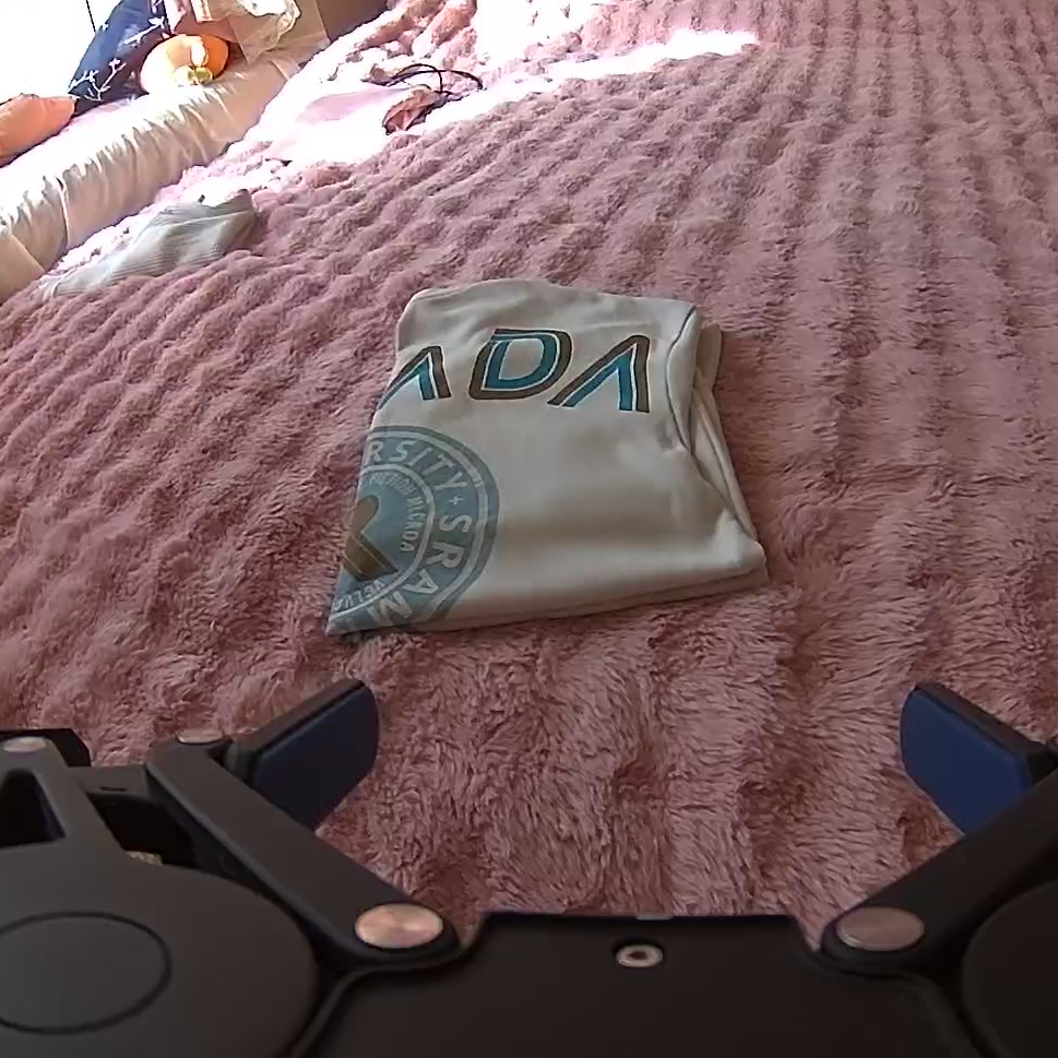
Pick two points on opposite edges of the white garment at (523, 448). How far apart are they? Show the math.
Actual size ≈ 24.7 cm
Opposite edges: (360, 468), (719, 426)
Apparent size = √((719 − 360)² + (468 − 426)²) = 361 px
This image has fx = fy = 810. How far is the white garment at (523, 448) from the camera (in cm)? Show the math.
Distance from the camera = focal length × actual size / apparent size = 810 × 24.7 / 361 = 55.4 cm
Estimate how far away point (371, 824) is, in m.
0.368
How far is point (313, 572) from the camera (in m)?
0.504
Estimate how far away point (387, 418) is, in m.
0.570
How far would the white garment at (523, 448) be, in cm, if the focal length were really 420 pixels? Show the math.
Distance from the camera = focal length × actual size / apparent size = 420 × 24.7 / 361 = 28.7 cm
